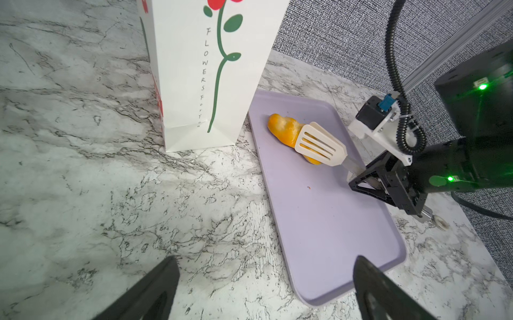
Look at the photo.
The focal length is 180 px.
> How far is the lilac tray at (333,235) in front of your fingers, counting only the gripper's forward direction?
161 millimeters
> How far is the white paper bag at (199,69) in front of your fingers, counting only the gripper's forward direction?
142 millimeters
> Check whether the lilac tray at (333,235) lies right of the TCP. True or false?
True
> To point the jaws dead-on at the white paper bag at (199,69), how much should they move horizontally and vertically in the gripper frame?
63 millimeters to the left and 86 millimeters up
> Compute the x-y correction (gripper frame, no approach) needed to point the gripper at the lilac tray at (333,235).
120 millimeters to the right and 153 millimeters down
